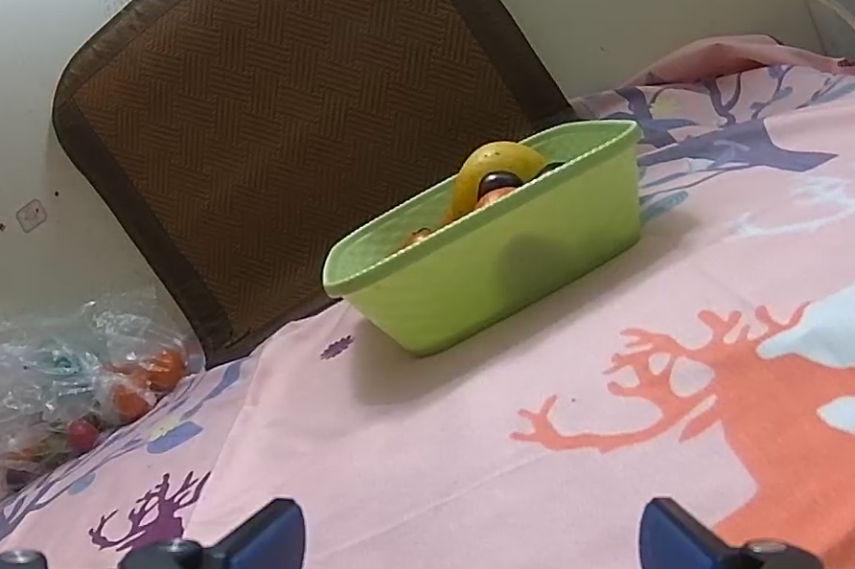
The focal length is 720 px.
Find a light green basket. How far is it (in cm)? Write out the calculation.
Pixel: (534, 265)
Edge pixels: (359, 310), (636, 152)
Span in pixels = sqrt((636 - 359)^2 + (310 - 152)^2) = 319 px
Physical span ≈ 14.9 cm
Depth = focal length * physical span / span in pixels = 720 * 14.9 / 319 = 33.6 cm
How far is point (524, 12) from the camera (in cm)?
56.0
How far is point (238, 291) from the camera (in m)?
0.621
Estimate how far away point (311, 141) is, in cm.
57.4
